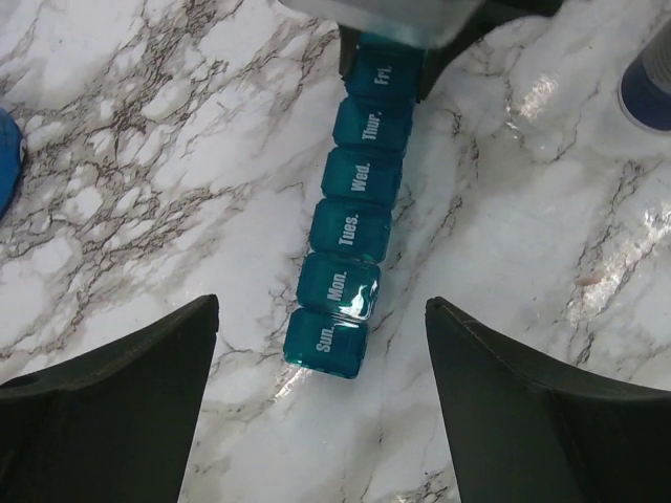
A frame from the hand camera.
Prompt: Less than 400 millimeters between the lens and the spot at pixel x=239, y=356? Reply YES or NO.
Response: YES.

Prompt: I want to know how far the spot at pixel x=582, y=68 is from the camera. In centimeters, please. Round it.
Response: 23 centimeters.

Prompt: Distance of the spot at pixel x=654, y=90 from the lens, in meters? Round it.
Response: 0.20 meters.

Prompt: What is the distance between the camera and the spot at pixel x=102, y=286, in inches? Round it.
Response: 11 inches.

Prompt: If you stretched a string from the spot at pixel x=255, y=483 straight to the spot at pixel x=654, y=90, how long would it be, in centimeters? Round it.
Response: 30 centimeters.

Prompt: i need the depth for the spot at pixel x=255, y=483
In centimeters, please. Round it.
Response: 24 centimeters.

